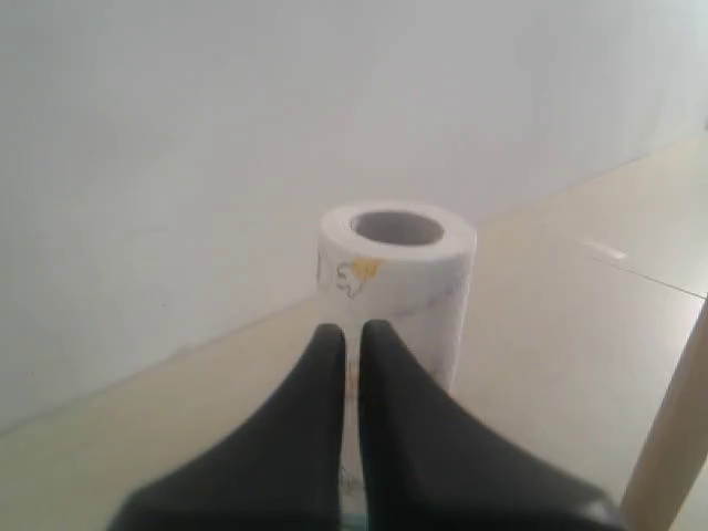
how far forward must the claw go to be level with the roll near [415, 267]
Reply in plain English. The approach depth from the fingertips to the roll near [415, 267] is about 123 millimeters.
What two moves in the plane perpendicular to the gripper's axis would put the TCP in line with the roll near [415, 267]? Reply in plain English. In the tool frame, pointing the fingers straight at the roll near [415, 267] calls for a shift of 27 millimeters to the right and 24 millimeters down.
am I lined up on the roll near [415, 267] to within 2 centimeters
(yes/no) no
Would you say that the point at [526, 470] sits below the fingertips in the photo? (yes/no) Yes.
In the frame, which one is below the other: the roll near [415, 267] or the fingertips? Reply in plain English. In the frame, the fingertips are below the roll near [415, 267].
